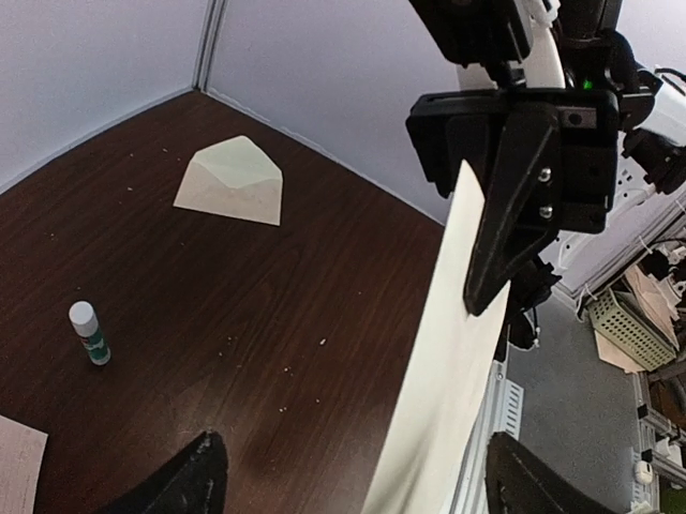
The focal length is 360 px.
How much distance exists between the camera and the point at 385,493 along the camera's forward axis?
0.284 ft

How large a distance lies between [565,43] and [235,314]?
406 mm

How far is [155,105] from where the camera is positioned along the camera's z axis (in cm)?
61.0

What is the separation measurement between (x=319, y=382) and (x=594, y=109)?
1.205 feet

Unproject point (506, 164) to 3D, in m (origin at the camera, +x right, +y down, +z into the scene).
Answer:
(0.057, -0.038, 0.121)

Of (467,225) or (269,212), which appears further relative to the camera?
(269,212)

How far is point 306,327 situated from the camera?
0.435 m

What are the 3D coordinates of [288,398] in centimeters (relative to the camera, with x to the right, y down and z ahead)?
(-6.9, 14.2, 36.9)

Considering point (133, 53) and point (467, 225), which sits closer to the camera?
point (467, 225)

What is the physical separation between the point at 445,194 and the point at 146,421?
0.333 metres

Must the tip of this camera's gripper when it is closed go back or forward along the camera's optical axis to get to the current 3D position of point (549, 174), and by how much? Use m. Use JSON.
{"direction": "forward", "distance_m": 0.034}

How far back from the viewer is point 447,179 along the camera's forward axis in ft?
0.618

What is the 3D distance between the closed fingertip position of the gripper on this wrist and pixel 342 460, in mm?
294

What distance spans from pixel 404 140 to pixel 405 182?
9.0 centimetres

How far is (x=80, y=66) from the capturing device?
0.401 meters

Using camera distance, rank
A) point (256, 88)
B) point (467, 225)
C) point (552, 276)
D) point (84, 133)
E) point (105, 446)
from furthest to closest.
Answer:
point (256, 88) > point (84, 133) > point (552, 276) > point (105, 446) > point (467, 225)

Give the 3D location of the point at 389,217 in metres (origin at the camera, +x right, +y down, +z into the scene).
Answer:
(0.066, -0.089, 0.637)

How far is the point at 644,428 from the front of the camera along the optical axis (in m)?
0.550

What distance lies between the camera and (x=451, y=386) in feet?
0.375

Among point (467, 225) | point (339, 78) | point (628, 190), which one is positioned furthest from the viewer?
point (339, 78)

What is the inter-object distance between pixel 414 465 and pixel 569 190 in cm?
13.5

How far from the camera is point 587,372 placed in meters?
0.586

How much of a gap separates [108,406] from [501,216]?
37.0 centimetres

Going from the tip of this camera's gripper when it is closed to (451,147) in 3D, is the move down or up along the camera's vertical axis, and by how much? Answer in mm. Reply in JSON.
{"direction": "up", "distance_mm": 103}

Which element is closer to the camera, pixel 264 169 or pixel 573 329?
pixel 264 169

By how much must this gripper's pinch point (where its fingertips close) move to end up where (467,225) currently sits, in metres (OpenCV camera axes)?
(0.036, -0.067, 0.020)

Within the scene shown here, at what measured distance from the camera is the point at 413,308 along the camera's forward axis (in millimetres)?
521
